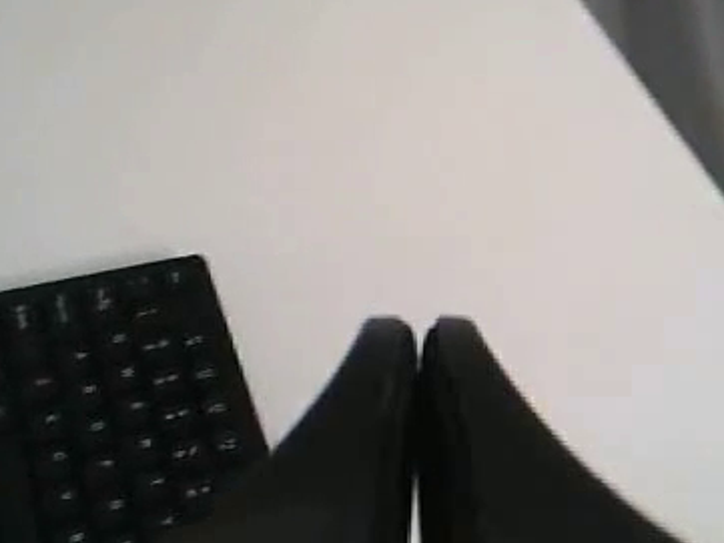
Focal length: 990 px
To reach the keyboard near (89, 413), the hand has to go left.
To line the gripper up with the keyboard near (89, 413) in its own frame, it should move 14.6 centimeters left and 19.8 centimeters down.
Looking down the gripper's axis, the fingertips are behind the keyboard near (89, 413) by 29.5 centimeters.
